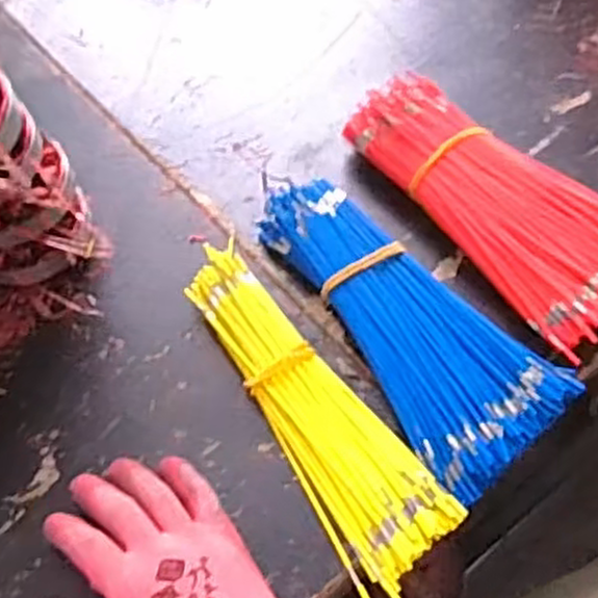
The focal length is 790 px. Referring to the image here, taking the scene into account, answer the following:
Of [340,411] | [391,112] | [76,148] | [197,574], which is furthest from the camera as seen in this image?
[76,148]

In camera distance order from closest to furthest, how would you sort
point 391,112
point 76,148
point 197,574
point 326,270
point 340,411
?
point 197,574 < point 340,411 < point 326,270 < point 391,112 < point 76,148

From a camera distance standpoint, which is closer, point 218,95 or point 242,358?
point 242,358

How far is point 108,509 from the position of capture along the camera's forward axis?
0.435 metres

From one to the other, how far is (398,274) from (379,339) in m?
0.049

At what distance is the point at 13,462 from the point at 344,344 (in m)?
0.217

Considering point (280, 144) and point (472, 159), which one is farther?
point (280, 144)

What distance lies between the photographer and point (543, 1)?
0.704 m

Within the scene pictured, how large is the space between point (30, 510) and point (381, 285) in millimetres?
253

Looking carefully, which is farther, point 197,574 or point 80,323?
point 80,323

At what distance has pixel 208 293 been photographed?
0.526 meters

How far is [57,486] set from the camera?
0.479 m

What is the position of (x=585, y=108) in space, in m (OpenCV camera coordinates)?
(0.227, -0.150, 0.627)

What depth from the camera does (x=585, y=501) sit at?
1.037 m

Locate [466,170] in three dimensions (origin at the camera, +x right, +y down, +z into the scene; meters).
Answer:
(0.114, -0.087, 0.538)

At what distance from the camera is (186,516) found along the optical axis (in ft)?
1.423

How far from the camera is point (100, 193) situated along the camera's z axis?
24.00 inches

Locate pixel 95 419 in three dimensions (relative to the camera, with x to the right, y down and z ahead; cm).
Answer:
(-12.7, 7.6, 50.2)

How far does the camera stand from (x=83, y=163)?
0.627 metres

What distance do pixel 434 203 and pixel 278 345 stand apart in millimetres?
152

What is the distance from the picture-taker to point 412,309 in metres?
0.501

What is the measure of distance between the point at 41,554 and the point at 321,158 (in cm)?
34.3

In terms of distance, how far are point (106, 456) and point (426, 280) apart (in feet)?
0.751
